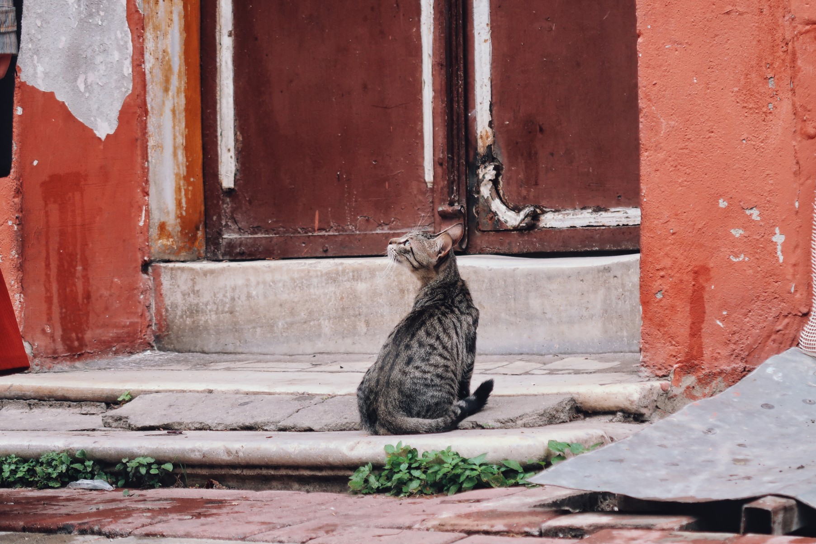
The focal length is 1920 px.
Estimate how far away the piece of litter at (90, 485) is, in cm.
755.1
